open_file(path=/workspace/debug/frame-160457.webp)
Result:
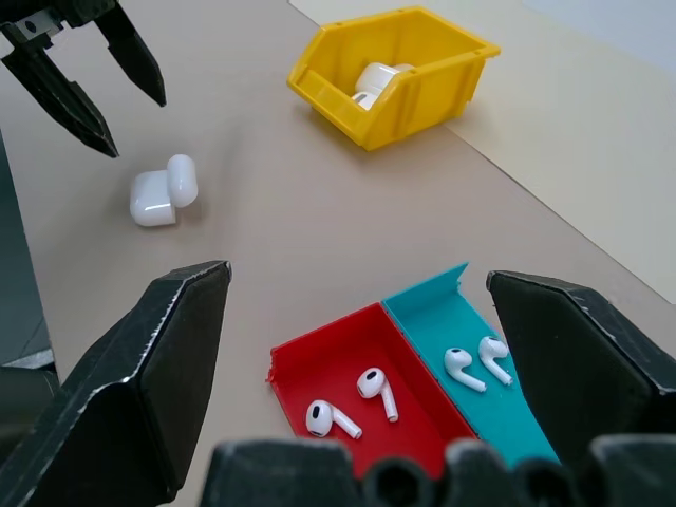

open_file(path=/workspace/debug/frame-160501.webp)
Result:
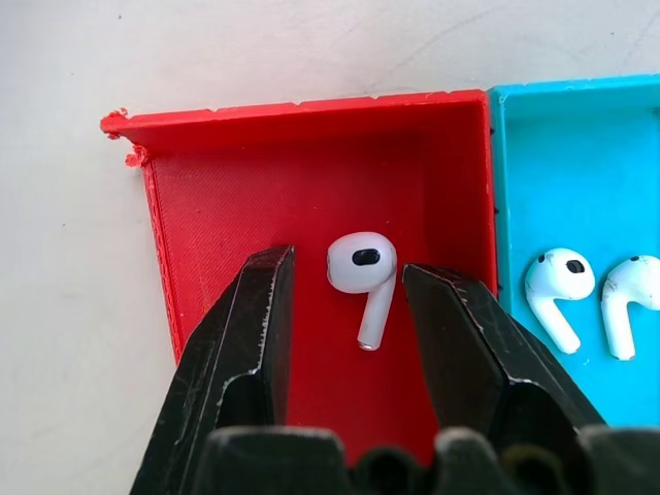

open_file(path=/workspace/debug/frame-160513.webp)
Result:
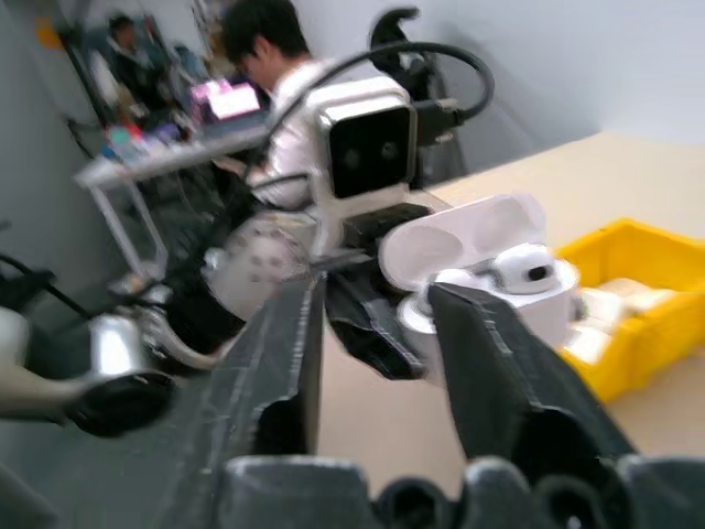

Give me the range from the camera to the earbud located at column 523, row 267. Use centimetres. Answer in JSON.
{"value_cm": 13.1}
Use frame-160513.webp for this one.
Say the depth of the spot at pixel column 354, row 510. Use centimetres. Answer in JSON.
{"value_cm": 4.5}
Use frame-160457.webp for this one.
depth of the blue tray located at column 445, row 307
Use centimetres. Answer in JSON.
{"value_cm": 28.8}
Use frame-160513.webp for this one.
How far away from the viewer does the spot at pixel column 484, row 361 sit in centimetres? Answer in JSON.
{"value_cm": 7.1}
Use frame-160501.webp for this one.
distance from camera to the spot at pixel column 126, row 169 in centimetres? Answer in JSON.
{"value_cm": 9.9}
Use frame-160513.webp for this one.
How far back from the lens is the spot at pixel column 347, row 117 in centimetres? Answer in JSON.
{"value_cm": 18.7}
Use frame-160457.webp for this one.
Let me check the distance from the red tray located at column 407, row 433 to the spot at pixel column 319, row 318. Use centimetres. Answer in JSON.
{"value_cm": 8.8}
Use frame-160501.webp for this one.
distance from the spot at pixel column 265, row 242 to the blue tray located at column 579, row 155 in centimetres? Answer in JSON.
{"value_cm": 8.9}
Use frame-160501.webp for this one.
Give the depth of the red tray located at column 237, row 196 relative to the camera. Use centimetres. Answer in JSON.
{"value_cm": 10.2}
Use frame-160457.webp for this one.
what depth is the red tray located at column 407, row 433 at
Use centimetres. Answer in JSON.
{"value_cm": 23.0}
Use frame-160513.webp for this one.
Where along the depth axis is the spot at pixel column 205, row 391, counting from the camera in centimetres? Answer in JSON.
{"value_cm": 6.2}
